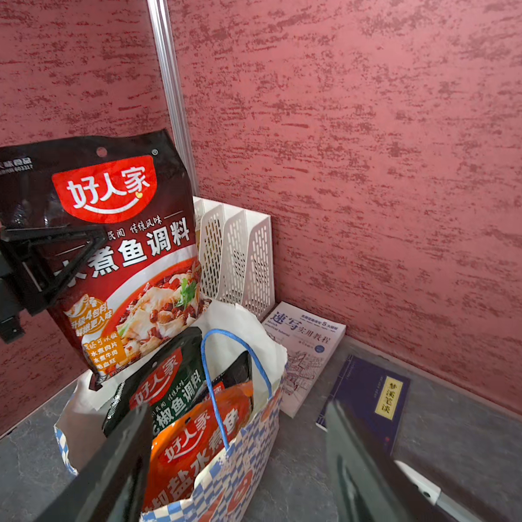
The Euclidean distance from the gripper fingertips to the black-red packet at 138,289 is 25 centimetres.
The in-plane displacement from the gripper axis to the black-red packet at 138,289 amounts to 11 centimetres left and 8 centimetres down.
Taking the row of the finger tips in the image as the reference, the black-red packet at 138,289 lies above it.
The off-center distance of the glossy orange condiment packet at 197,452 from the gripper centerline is 5 centimetres left.
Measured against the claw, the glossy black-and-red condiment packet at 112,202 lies left.
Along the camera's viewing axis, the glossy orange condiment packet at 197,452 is 36 centimetres out.
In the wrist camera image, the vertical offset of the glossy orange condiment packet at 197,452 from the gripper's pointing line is 27 centimetres down.
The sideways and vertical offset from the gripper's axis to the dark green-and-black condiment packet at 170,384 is 10 centimetres left and 29 centimetres down.
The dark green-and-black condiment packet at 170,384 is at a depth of 46 centimetres.
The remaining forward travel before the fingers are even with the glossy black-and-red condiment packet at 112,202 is 21 centimetres.
